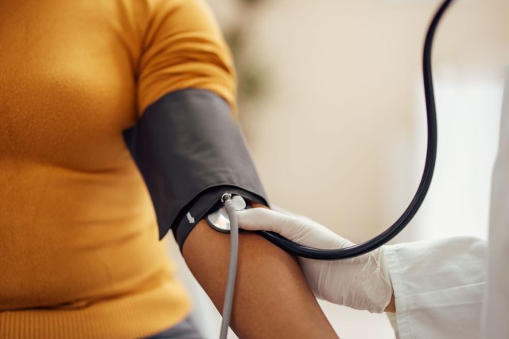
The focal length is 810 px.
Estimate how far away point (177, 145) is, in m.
0.951
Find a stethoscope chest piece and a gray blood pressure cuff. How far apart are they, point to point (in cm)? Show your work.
Stethoscope chest piece: at (223, 215), depth ~ 90.3 cm
Gray blood pressure cuff: at (192, 158), depth ~ 93.4 cm
Difference across the image ~ 7.3 cm
Depth difference = 93.4 - 90.3 = 3.1 cm
Total distance = sqrt(difference across the image**2 + depth difference**2) = sqrt(7.3**2 + 3.1**2) = 7.9 cm
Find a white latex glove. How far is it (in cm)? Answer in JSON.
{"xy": [326, 273], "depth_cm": 87.7}
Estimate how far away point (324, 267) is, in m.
0.878
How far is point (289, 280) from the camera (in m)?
0.859
